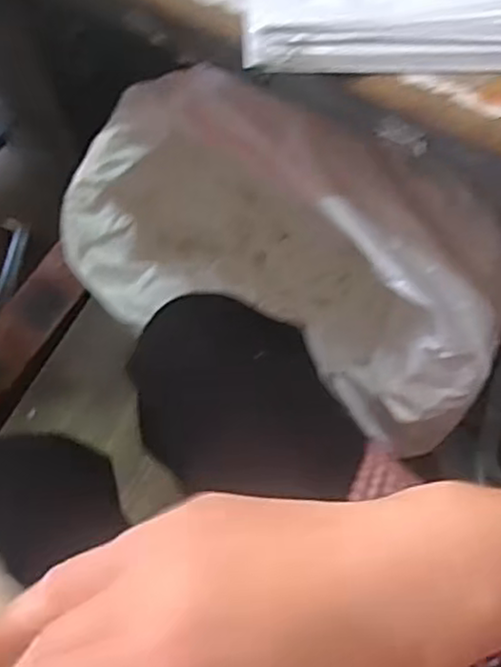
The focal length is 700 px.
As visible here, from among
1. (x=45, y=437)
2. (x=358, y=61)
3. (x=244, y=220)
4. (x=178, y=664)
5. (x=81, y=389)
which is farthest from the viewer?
(x=81, y=389)

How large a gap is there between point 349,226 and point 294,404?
0.459 feet

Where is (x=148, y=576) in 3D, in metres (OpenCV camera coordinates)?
(-0.030, 0.071, 0.212)

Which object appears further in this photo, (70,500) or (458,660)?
(70,500)

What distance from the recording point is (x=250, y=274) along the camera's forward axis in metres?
0.810

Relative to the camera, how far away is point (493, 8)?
1.385ft

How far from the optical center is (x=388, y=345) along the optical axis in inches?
25.11

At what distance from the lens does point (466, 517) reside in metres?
0.230

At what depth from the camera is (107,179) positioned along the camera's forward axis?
2.056 ft

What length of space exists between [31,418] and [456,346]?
60.0cm

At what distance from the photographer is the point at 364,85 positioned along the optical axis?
1.387 ft

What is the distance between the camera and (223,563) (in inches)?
8.14

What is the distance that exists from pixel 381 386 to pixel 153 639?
0.438m

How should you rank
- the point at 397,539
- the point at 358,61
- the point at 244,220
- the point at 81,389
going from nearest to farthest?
the point at 397,539 < the point at 358,61 < the point at 244,220 < the point at 81,389

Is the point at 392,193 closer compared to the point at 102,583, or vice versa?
the point at 102,583

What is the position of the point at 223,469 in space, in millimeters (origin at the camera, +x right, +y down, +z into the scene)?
(-21, 100, 533)

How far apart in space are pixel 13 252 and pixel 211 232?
0.411 metres

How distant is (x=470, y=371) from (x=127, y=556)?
398 millimetres

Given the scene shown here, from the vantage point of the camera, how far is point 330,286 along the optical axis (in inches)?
31.22

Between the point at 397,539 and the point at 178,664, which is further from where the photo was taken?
the point at 397,539

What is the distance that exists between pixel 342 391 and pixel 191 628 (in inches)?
18.82

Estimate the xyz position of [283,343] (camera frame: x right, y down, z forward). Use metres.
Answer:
(0.025, 0.007, 0.537)

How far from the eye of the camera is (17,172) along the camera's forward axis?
1085 mm
